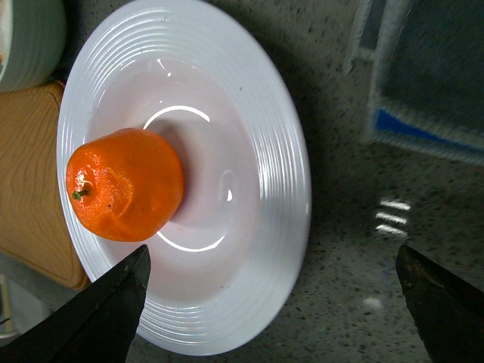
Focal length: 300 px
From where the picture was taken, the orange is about 169 mm away.
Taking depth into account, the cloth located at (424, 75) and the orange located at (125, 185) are 154 mm apart.
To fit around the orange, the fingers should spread 71 mm.
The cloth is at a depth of 119 mm.
